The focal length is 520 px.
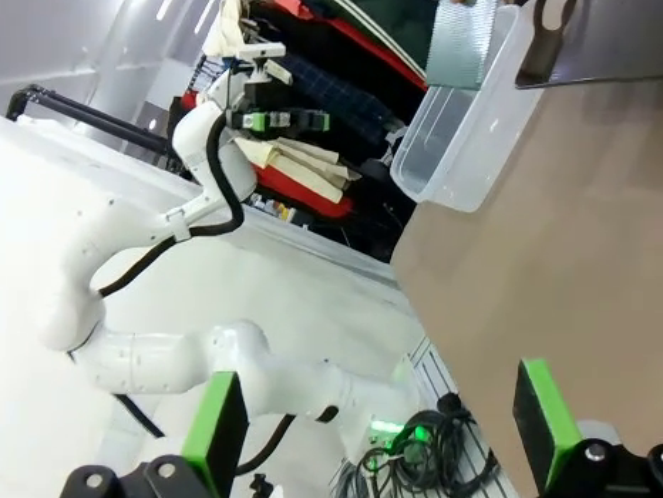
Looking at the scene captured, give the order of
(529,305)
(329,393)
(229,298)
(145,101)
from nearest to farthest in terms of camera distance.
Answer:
1. (529,305)
2. (329,393)
3. (229,298)
4. (145,101)

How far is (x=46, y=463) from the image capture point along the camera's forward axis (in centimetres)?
223.2

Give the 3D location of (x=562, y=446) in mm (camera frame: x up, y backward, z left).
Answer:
(-47, -106, -54)

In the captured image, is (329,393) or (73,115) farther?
(73,115)

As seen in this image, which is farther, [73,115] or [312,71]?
[73,115]

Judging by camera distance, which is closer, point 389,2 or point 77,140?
point 389,2

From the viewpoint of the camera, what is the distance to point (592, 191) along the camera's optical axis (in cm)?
53.2

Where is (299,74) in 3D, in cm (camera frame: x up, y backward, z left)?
(62.8, -178.2, 12.2)

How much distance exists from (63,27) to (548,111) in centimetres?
320.3

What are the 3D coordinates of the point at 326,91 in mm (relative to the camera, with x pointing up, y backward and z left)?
(571, -1809, 23)

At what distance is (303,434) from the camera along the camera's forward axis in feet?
6.651

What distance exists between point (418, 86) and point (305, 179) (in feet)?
1.898

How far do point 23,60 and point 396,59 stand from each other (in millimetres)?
2189

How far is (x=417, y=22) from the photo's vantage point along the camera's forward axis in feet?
5.605

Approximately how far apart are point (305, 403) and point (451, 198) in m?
0.445

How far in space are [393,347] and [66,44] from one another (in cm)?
287.4

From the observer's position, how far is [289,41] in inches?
69.78

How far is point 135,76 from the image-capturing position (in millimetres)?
5189

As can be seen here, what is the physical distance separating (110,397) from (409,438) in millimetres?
1711

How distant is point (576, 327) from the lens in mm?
482

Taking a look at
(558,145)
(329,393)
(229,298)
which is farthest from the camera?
(229,298)

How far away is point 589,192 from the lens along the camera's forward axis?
1.760 feet

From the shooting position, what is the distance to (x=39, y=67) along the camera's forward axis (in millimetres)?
2726
